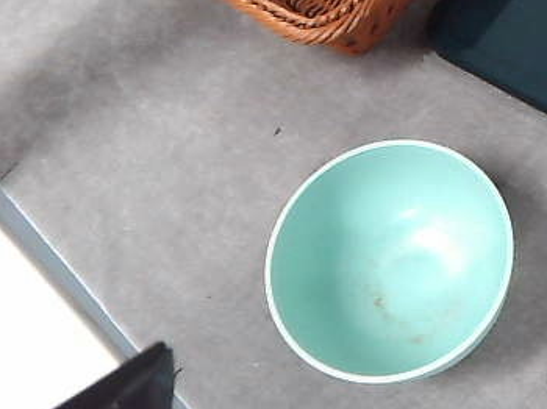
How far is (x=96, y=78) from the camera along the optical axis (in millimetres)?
545

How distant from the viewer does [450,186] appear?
1.145ft

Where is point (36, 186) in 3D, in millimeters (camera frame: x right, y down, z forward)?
(-164, -13, 521)

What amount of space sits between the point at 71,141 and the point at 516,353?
0.35 m

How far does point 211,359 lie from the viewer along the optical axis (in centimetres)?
40.3

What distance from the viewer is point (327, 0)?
0.47 m

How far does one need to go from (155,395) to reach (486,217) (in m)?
0.25

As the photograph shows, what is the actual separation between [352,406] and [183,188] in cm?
18.4

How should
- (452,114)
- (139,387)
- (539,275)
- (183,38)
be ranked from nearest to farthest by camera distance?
1. (139,387)
2. (539,275)
3. (452,114)
4. (183,38)

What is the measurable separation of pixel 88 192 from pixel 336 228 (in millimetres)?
198

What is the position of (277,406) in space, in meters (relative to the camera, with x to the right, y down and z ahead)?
(0.002, 0.106, 0.374)

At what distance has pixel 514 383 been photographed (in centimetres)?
32.6

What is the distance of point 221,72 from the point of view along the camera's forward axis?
0.49m

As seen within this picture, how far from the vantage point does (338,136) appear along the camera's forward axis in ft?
1.41

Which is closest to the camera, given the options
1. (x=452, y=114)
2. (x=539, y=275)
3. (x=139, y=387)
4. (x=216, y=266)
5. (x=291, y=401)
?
(x=139, y=387)

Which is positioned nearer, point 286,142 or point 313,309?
point 313,309

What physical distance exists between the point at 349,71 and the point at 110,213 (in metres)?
0.18

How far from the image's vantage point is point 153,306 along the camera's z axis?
43.5 centimetres

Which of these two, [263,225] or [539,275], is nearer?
[539,275]

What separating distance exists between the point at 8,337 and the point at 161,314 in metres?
0.11

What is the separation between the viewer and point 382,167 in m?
0.36

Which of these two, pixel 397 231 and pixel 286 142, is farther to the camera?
pixel 286 142

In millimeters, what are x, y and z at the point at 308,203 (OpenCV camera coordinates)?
(18, 0, 368)
